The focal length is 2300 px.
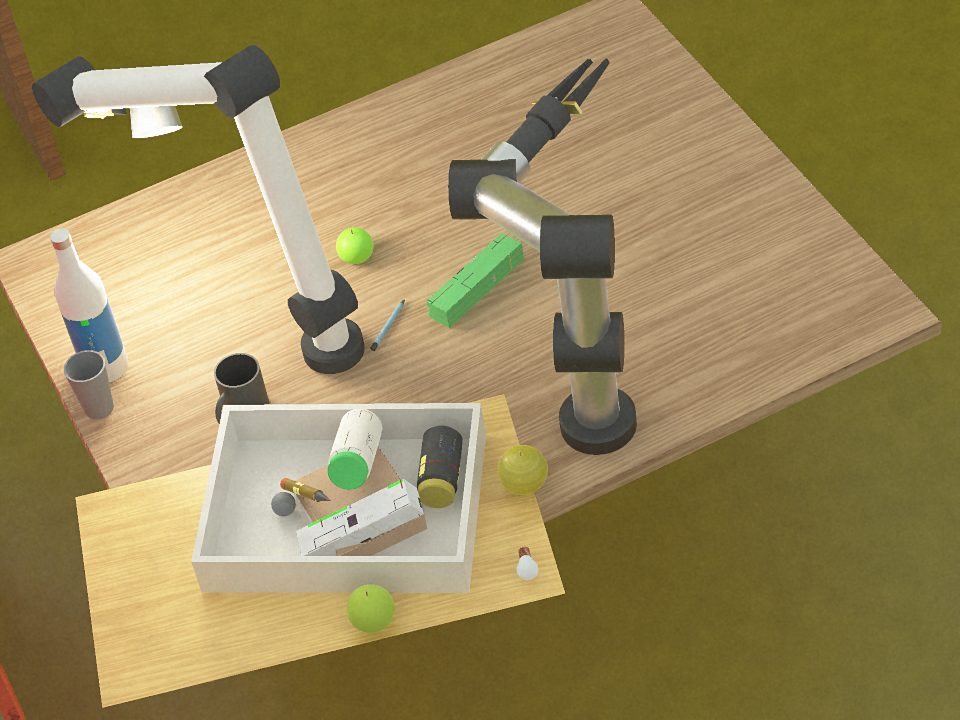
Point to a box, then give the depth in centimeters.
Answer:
(475, 280), 371.8 centimeters

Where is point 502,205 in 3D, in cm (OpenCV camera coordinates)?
(3.3, -22.5, 335.6)

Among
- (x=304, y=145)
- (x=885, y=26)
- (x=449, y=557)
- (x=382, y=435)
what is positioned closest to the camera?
(x=449, y=557)

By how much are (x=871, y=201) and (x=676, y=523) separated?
89.8 cm

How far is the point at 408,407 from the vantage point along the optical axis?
350.3 centimetres

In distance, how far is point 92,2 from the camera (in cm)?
536.6

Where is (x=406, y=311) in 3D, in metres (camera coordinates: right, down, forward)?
(-0.119, -0.079, 3.743)

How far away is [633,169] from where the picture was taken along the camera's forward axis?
390.6 centimetres

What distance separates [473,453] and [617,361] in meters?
0.262

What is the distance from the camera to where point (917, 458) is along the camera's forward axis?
4.199m

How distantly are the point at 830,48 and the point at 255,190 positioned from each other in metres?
1.564

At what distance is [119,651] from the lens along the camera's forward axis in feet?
10.993

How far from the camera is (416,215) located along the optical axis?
3.890 metres

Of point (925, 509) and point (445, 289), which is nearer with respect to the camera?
point (445, 289)

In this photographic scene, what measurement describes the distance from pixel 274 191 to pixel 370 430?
38.5 centimetres

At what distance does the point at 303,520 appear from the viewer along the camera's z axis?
3472mm

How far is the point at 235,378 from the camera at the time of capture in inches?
143.17

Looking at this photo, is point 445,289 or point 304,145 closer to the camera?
point 445,289
